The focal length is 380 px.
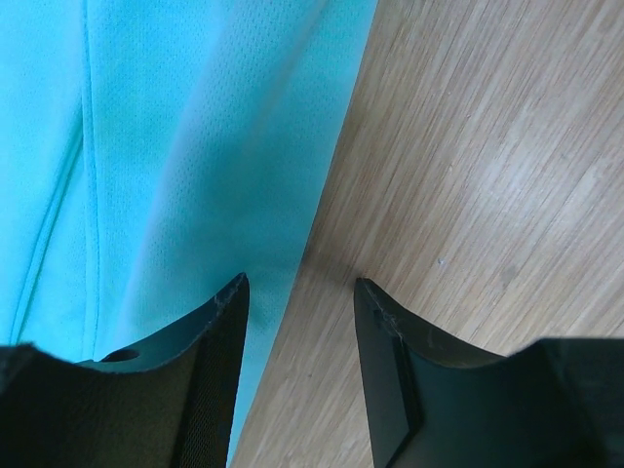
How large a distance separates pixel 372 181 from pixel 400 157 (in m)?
0.01

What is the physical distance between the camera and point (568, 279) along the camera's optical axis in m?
0.13

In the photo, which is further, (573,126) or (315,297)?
(315,297)

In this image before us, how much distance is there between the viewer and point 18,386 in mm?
34

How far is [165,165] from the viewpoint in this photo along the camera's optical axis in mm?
142

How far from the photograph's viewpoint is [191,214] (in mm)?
144

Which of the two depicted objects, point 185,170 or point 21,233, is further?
point 21,233

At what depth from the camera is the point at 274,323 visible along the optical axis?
0.547 ft

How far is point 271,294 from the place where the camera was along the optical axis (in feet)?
0.53

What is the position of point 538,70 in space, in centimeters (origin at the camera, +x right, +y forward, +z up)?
(6.8, 11.4, 5.0)

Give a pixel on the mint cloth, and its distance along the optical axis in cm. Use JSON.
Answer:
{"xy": [146, 146], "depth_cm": 14.3}

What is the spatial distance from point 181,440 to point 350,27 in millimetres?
121

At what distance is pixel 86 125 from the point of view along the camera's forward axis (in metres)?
0.14

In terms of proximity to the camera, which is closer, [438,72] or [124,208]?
[438,72]

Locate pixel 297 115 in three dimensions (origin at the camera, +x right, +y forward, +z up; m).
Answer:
(-0.005, 0.133, 0.042)

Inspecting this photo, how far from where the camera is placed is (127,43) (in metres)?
0.13

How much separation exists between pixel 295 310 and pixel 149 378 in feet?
0.36

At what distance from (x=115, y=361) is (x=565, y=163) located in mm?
135
